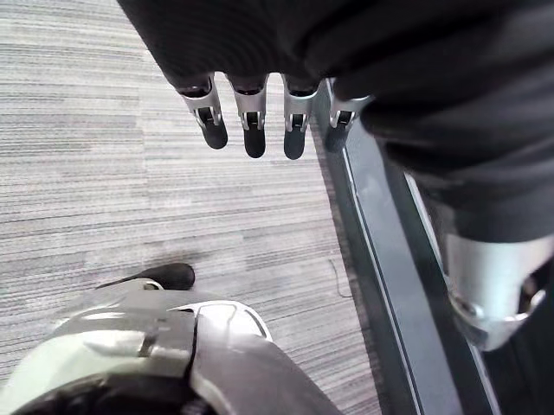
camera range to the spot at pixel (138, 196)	58 cm
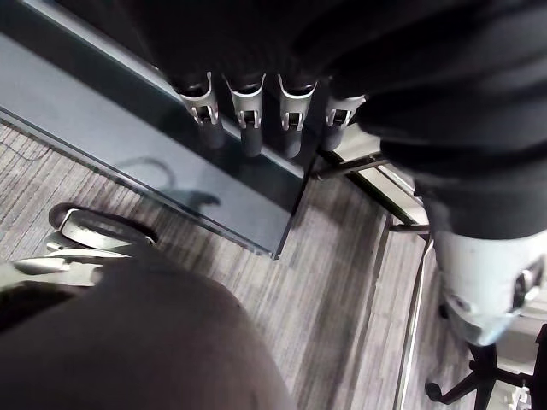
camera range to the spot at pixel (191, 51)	7 cm
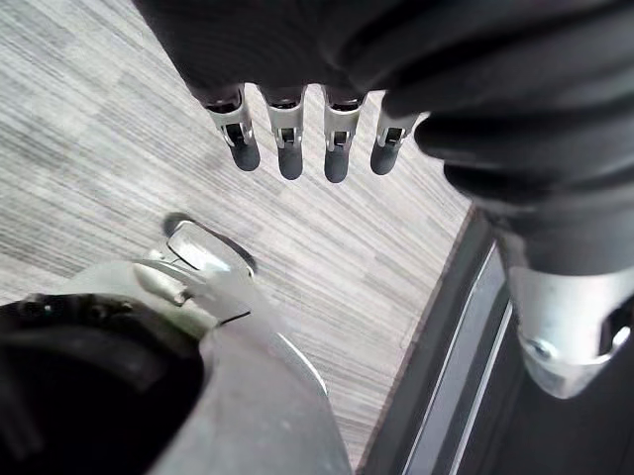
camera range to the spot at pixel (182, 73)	9 cm
